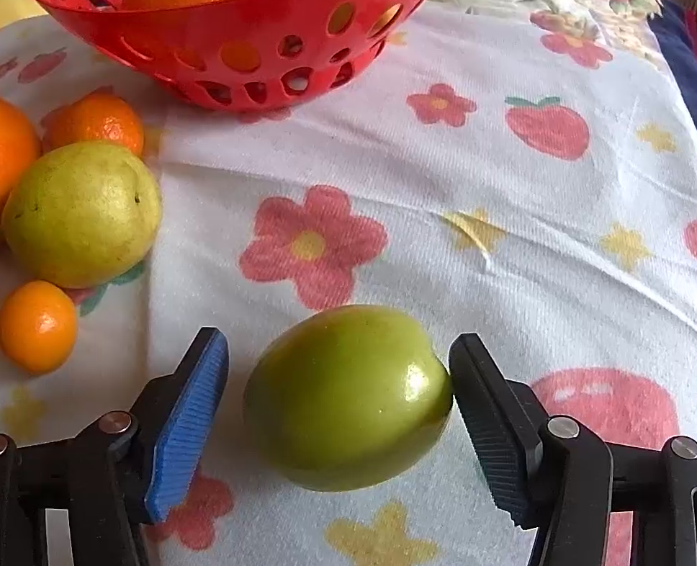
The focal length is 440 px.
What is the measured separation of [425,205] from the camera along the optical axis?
180 millimetres

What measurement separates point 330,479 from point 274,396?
0.98 inches

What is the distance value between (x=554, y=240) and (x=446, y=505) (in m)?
0.11

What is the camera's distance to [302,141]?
201mm

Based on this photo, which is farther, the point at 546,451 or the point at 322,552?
the point at 322,552

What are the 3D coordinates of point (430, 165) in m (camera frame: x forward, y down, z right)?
(0.190, -0.052, 0.037)

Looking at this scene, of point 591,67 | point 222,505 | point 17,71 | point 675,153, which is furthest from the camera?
point 17,71

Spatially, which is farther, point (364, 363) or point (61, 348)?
point (61, 348)

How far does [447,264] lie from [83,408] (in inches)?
5.81

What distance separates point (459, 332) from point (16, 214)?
0.538ft

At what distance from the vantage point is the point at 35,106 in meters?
0.23

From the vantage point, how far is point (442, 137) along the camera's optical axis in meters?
0.20

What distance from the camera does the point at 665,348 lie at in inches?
5.56

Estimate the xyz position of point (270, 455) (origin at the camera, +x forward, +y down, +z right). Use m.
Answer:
(0.101, 0.042, -0.018)

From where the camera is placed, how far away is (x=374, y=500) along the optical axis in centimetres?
12.5

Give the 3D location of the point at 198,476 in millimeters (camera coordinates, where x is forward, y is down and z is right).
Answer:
(129, 64, -48)

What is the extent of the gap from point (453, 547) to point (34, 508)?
112 mm

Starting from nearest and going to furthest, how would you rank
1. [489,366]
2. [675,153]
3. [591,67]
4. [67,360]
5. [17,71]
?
[489,366] → [67,360] → [675,153] → [591,67] → [17,71]

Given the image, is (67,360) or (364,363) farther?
(67,360)

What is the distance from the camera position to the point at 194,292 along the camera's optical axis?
162 mm

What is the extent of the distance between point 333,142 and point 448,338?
107mm

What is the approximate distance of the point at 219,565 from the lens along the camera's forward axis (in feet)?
0.37

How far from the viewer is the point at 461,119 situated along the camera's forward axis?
0.21 metres
